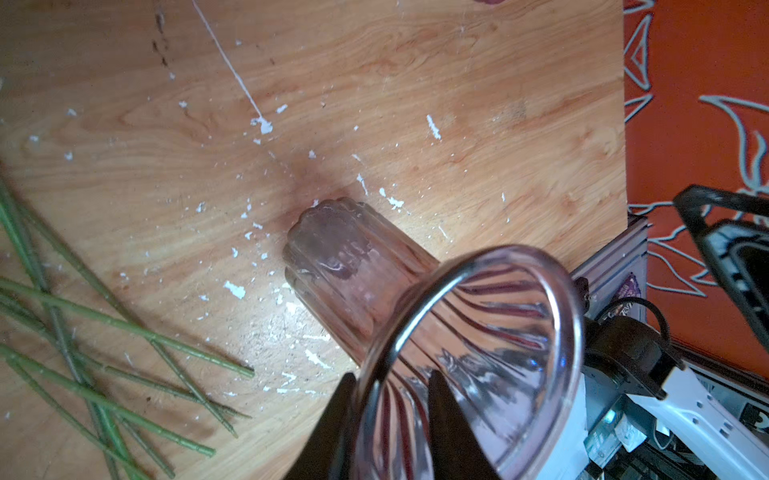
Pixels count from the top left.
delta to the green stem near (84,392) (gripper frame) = left by 23.2 cm, down by 10.7 cm, forward by 7.3 cm
